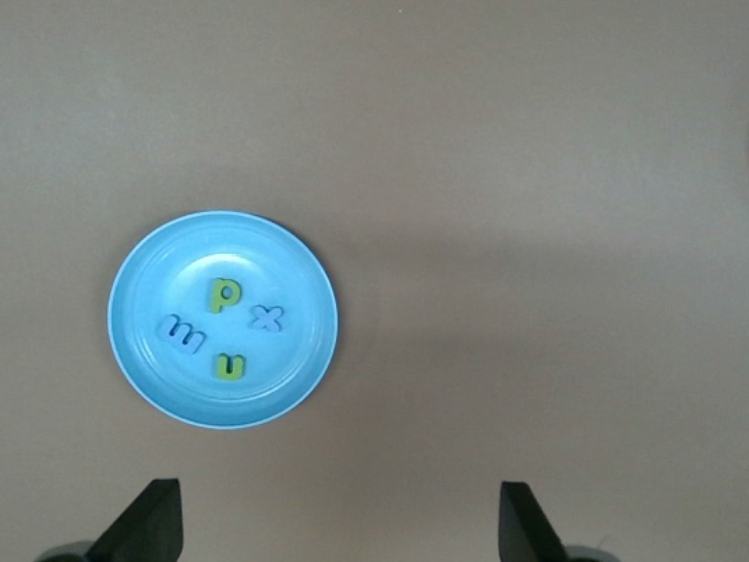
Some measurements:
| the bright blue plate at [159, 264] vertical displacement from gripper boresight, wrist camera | 7.2 cm up |
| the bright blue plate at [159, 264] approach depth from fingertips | 32.1 cm |
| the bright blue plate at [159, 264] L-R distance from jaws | 18.0 cm to the left |
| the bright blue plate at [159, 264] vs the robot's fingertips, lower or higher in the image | higher |
